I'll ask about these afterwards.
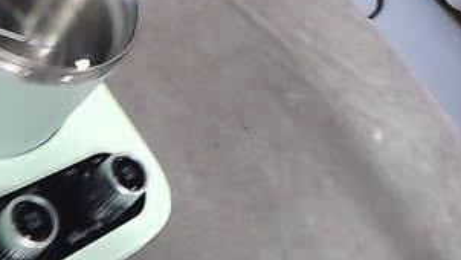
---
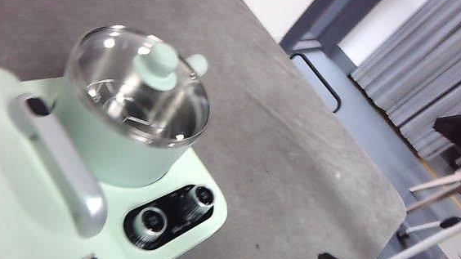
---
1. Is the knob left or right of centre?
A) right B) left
B
